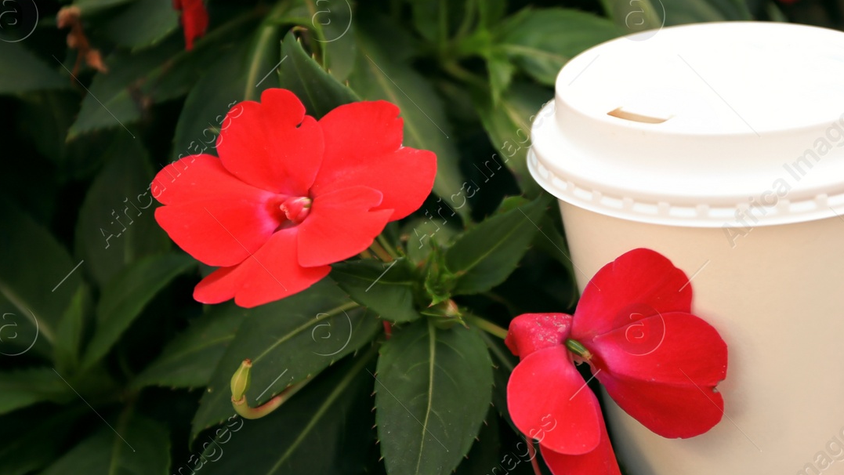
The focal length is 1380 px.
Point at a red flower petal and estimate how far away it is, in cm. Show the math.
Position in the image: (661, 350)
Endpoints: (586, 348), (726, 353)
Apparent span = √((726 - 586)² + (353 - 348)²) = 140 px
Actual span ≈ 2.8 cm
Depth = focal length · actual span / apparent span = 1380 · 2.8 / 140 = 27.6 cm
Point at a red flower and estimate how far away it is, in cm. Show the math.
Position in the image: (289, 193)
Endpoints: (174, 239), (432, 154)
Apparent span = √((432 - 174)² + (239 - 154)²) = 272 px
Actual span ≈ 5.5 cm
Depth = focal length · actual span / apparent span = 1380 · 5.5 / 272 = 27.9 cm
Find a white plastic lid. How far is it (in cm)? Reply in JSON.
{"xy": [734, 127], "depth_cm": 27.0}
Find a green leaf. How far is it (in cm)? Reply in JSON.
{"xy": [429, 409], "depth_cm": 28.2}
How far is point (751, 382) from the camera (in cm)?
29.0
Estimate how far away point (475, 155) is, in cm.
36.2
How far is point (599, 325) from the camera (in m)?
0.283
